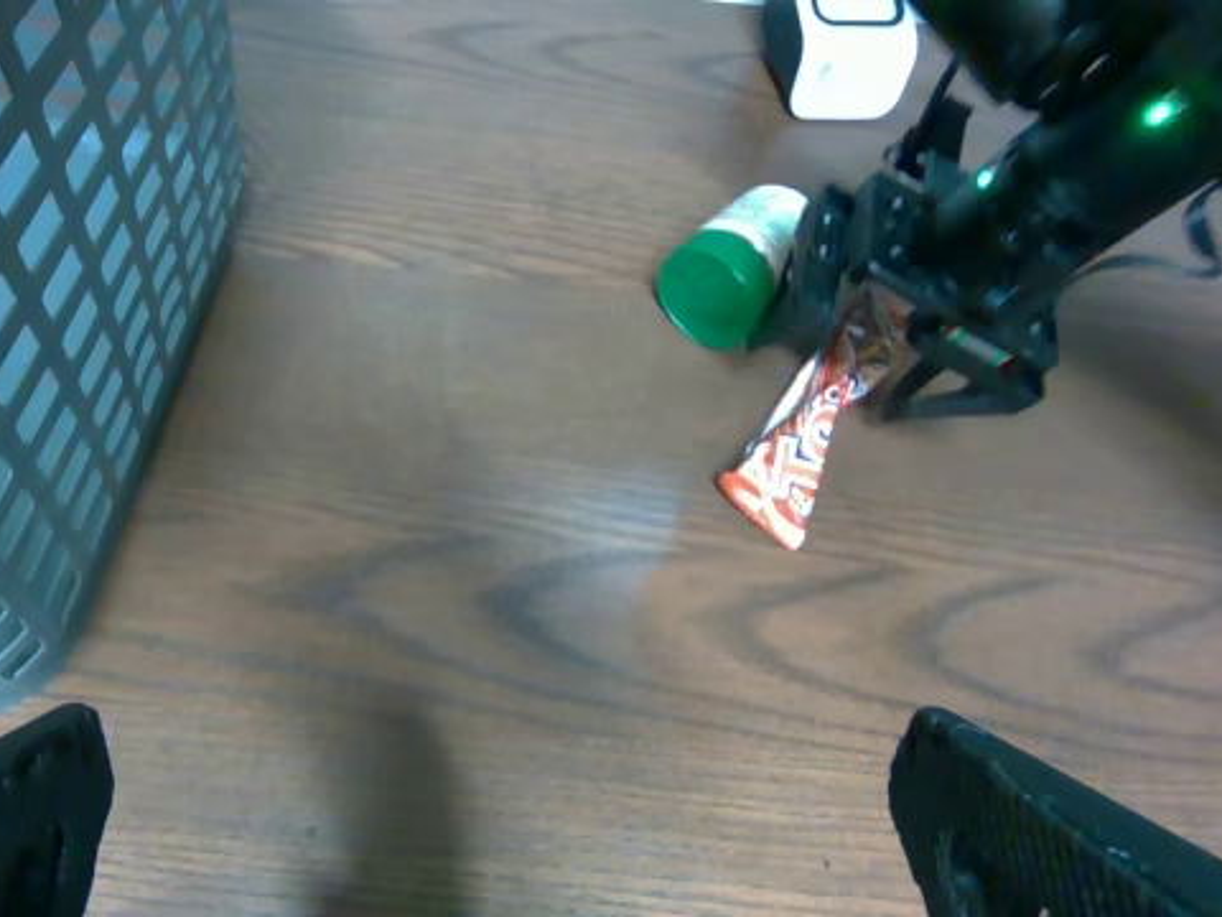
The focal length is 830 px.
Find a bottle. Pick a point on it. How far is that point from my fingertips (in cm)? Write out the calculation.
Where the fingertips would meet: pixel (485, 754), depth: about 9.5 cm
Bottle: pixel (724, 268), depth: about 44.8 cm
Ahead = object depth - fingertip depth = 44.8 - 9.5 = 35.3 cm
Right of the fingertips: about 12.6 cm
Down from the fingertips: about -13.8 cm
Total distance = sqrt(ahead^2 + right^2 + down^2) = sqrt(35.3^2 + 12.6^2 + (-13.8)^2) = 39.9 cm
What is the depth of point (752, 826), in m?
0.37
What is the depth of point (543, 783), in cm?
36.8
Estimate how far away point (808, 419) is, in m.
0.45
